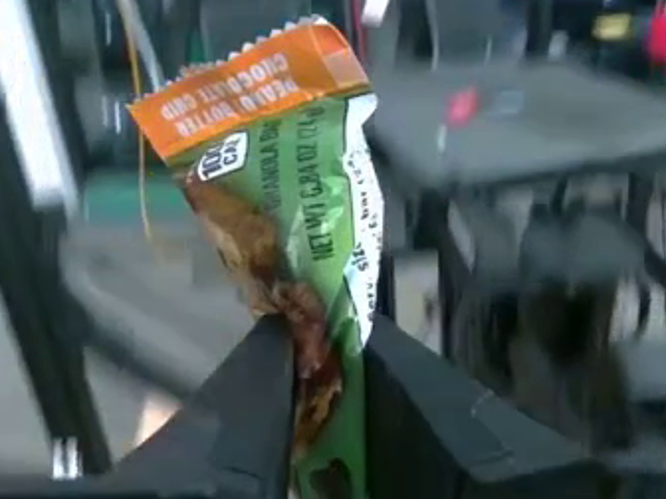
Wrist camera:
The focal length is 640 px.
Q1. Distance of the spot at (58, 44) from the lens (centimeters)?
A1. Around 314.6 centimeters.

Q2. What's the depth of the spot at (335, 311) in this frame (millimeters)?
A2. Around 95 millimeters.

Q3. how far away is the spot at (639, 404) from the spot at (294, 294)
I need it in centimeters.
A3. Around 31.6 centimeters.

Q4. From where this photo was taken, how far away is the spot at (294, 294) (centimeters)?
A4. Around 9.5 centimeters.

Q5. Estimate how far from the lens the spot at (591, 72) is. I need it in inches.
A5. Around 46.5 inches.

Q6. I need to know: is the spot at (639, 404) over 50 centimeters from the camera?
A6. No.

